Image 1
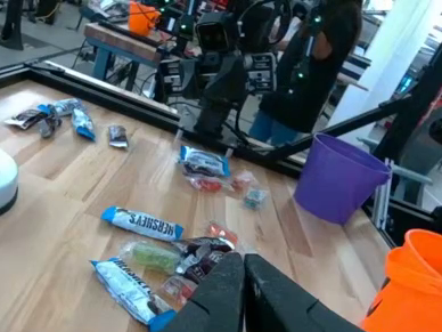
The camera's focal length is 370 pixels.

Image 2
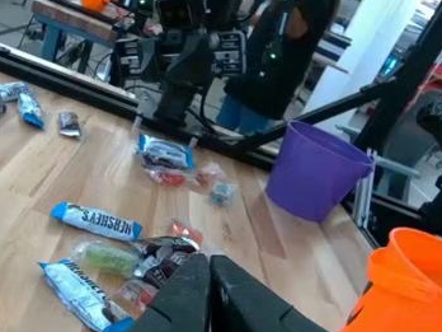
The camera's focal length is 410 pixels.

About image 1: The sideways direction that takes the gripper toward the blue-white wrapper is left.
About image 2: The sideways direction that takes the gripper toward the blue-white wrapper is left.
